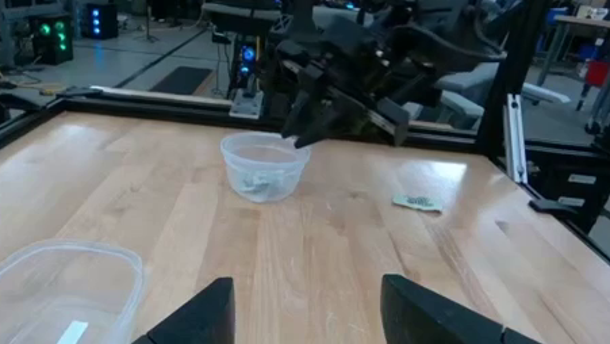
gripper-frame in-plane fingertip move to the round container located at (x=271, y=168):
0.5cm to the left, then 6.5cm down.
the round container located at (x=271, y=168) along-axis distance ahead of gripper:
38.2cm.
